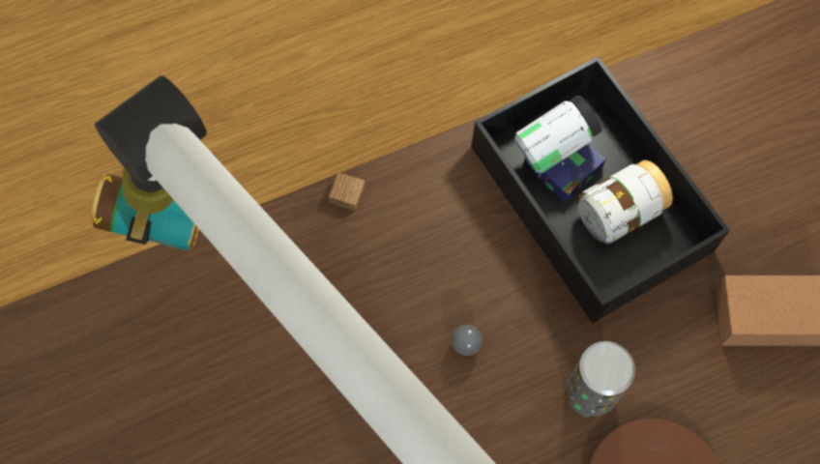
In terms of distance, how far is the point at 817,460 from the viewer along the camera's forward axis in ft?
4.750

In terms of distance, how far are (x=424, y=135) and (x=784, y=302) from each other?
1063mm

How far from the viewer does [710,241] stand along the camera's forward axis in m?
1.477

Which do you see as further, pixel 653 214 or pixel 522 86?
pixel 522 86

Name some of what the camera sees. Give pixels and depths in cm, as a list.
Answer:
- ball (466, 339): 145.7 cm
- can (600, 379): 135.5 cm

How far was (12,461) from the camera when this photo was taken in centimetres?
142.4

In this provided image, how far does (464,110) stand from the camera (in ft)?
7.934

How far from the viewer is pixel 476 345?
57.51 inches

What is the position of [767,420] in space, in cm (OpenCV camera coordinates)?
(45.5, 24.0, 146.6)

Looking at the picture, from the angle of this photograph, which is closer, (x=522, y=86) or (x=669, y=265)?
(x=669, y=265)

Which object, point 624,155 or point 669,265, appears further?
point 624,155

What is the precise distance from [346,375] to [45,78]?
1689mm

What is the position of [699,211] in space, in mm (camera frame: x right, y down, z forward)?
(383, -27, 1521)

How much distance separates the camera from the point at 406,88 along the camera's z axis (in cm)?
243.5

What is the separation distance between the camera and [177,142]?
3.553 feet

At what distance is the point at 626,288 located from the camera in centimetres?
145.0

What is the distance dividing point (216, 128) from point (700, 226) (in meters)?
1.179

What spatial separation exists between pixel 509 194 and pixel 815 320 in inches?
16.76
